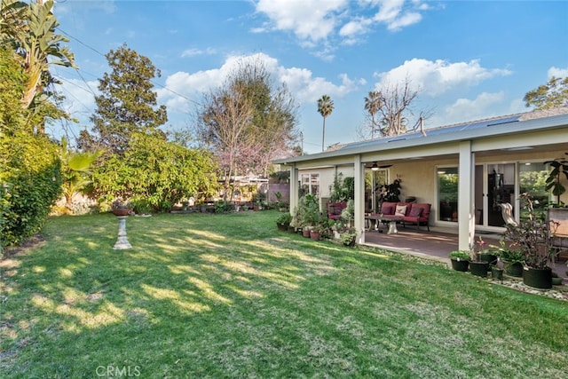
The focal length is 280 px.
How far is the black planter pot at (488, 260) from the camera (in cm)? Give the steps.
Edges: (477, 258), (497, 258)
True size ≈ 33.6 cm
Apparent size = 497 − 477 = 20 px
Depth = focal length × true size ÷ apparent size = 280 × 33.6 ÷ 20 = 470.4 cm
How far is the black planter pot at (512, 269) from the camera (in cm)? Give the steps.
Edges: (503, 268), (522, 268)
True size ≈ 30.0 cm
Apparent size = 522 − 503 = 19 px
Depth = focal length × true size ÷ apparent size = 280 × 30.0 ÷ 19 = 442.1 cm
